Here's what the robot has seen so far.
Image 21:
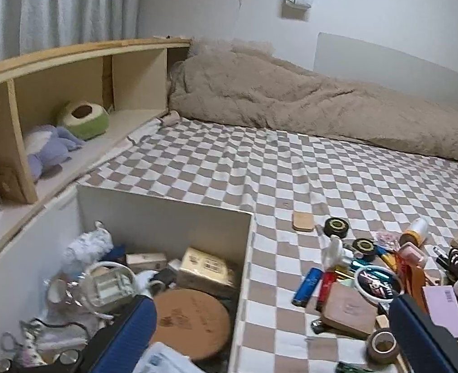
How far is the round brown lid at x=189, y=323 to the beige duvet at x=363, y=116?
0.975 m
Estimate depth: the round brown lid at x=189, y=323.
0.259 m
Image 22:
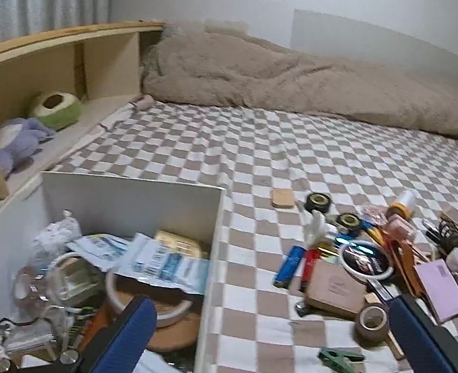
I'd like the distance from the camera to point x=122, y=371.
0.074 m
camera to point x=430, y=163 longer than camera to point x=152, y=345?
Yes
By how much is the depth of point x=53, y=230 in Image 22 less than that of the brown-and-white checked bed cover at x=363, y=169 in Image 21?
0.429 m
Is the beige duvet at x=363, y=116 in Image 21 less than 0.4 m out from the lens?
No
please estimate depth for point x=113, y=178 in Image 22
0.316 m
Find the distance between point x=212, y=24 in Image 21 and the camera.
1.165 m
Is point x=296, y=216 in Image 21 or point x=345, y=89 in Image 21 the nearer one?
Point x=296, y=216 in Image 21
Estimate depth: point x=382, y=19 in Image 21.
0.978 m
